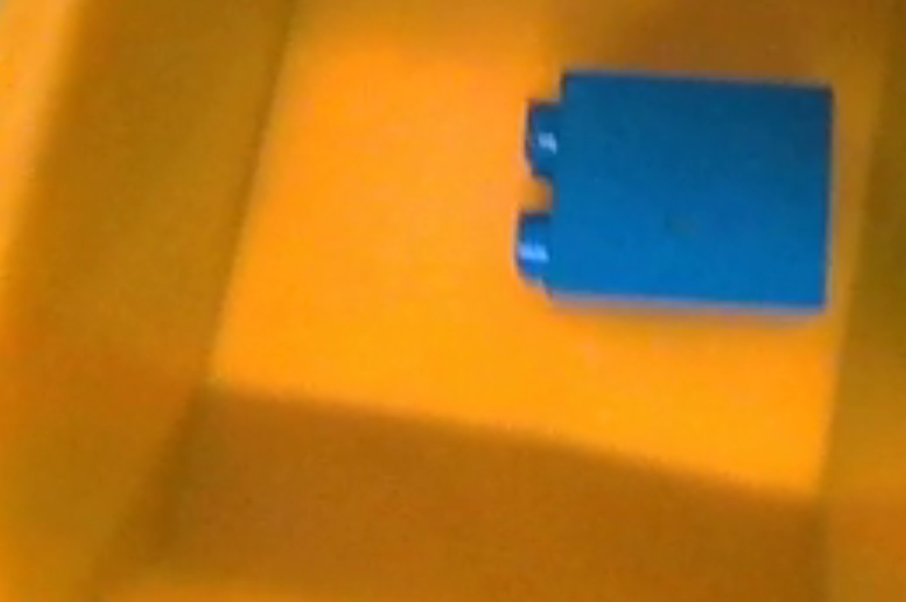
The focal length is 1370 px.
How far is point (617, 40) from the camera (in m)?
0.23
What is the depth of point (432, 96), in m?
0.22
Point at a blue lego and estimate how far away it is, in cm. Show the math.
Location: (683, 190)
Opposite edges: (539, 184), (829, 202)
Apparent span = √((829 − 539)² + (202 − 184)²) = 291 px
True span ≈ 4.0 cm
Distance from the camera = focal length × true span / apparent span = 1370 × 4.0 / 291 = 18.8 cm
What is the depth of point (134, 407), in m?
0.19
